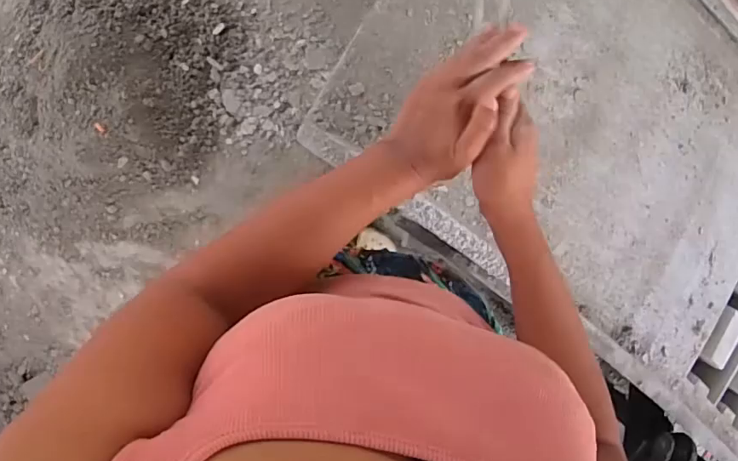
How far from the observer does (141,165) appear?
4.075 ft

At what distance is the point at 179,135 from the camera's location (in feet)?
4.141

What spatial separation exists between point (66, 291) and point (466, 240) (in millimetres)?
1175

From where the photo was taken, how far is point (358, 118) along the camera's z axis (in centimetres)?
54.5

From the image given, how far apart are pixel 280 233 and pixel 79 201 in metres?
1.067

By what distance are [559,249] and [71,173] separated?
3.871 ft

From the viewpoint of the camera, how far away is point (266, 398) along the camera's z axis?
0.238 meters

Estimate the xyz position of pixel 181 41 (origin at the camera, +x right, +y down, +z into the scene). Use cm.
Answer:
(-47.0, -50.9, 125.2)

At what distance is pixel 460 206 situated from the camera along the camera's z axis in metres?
0.562

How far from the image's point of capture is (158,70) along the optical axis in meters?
1.227

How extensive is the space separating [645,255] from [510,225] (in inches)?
11.39

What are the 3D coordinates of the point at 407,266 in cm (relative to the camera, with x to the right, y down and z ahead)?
(3.5, 3.2, 47.6)

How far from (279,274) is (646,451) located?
0.570 meters

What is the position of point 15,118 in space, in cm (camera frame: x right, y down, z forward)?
(-96.3, -33.7, 119.4)

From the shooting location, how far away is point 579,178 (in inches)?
22.51

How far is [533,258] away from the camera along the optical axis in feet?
1.398

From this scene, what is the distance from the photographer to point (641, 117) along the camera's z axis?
1.882ft
